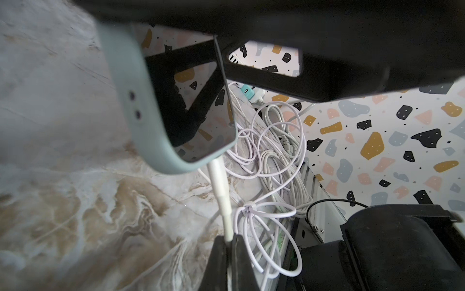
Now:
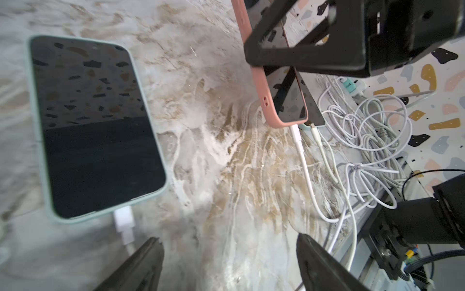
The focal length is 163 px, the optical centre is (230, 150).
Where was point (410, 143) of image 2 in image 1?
[308, 148]
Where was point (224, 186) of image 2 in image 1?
out of view
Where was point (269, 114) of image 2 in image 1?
moved
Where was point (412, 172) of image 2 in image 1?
[314, 176]
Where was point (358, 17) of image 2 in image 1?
moved
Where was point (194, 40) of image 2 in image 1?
out of view
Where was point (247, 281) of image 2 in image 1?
out of view
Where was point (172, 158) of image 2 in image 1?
out of view
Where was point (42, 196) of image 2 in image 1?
out of view
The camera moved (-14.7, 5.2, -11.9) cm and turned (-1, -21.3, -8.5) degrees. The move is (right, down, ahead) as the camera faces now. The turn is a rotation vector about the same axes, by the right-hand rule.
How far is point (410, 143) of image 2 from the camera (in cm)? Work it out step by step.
In image 1: (308, 148)
Lens distortion: small
Without the rotation = (308, 148) rotated by (1, 21.3, 8.5) degrees = (403, 165)
Shift in y = 165 - 143 = 22 px
Pixels from centre = 165 - 150 = 15 px
Depth = (focal length × move down - pixels from centre × move ahead) / shift = (163 × 5.2 - 15 × (-11.9)) / 22 = (847.6 - (-178.5)) / 22 = 1026.1 / 22 = 46.6 cm
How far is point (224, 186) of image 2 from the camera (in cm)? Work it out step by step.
In image 1: out of view, so can't triangulate
Depth ≈ 16.9 cm
